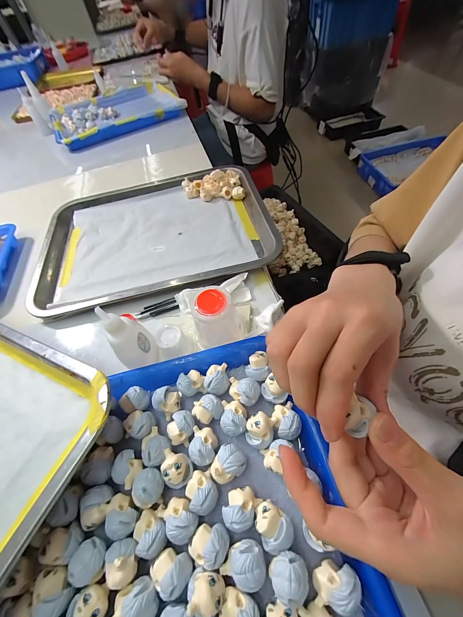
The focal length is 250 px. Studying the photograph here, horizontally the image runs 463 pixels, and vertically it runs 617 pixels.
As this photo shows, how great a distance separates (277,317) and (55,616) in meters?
0.285

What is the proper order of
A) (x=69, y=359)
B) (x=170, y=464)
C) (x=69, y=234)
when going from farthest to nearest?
(x=69, y=234) > (x=69, y=359) > (x=170, y=464)

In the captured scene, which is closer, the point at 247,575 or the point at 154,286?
the point at 247,575

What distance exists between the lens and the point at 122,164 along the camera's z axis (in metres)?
0.548

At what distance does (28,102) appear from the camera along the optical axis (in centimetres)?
62.3

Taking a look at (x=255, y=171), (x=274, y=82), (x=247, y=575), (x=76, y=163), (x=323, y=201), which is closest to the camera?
(x=247, y=575)

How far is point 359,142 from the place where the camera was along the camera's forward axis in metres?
1.746

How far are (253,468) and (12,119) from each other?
110.1cm

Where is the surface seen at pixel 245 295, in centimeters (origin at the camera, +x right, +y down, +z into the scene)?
(1.8, -1.6, 31.7)

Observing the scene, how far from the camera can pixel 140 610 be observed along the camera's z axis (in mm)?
158

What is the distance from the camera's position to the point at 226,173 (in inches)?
17.71

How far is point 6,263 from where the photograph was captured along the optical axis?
1.318 feet

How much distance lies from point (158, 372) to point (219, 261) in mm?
181

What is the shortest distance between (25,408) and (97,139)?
64.3 centimetres

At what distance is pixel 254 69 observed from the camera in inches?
27.04

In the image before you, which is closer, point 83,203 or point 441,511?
point 441,511

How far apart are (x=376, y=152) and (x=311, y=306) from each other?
6.502ft

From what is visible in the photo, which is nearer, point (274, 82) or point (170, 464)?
point (170, 464)

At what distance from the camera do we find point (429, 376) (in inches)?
7.59

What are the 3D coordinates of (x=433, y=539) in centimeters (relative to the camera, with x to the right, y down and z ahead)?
(9.7, 11.1, 12.1)

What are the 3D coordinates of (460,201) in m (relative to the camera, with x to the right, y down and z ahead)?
(0.179, -0.083, 0.195)

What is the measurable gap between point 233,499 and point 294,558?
0.165ft

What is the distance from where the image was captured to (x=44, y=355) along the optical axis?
0.244 metres
